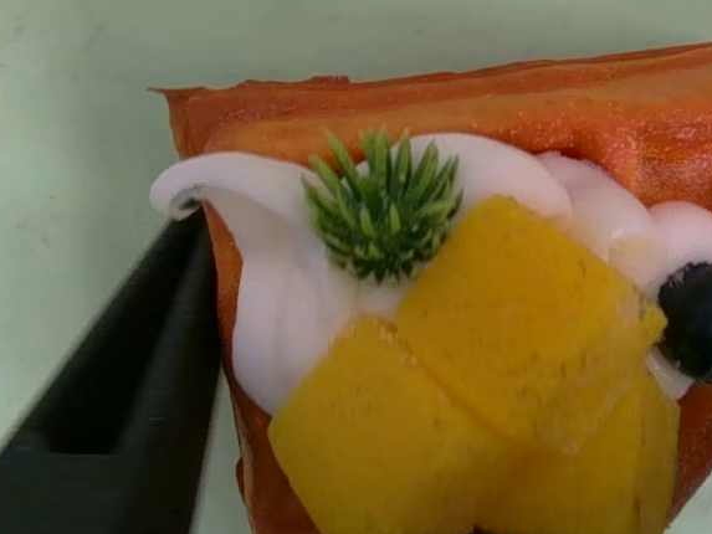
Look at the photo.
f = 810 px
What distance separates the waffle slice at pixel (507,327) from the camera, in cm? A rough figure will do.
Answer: approximately 7 cm
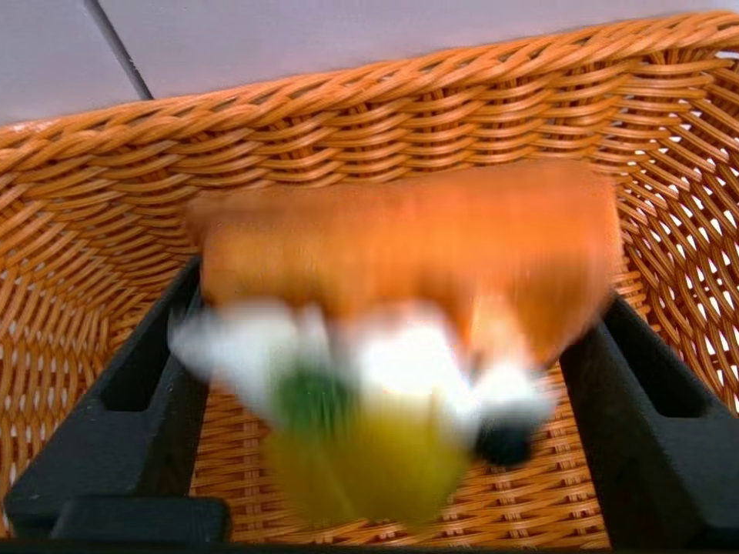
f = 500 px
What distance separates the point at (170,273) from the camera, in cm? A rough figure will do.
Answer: approximately 21 cm
